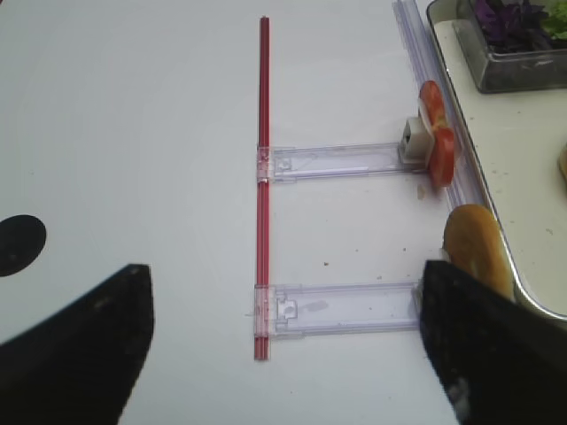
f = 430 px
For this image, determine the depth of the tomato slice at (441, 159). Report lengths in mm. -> Somewhere near 338 millimetres.
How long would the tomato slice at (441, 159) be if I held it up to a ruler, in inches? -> Best guess, 1.8 inches.
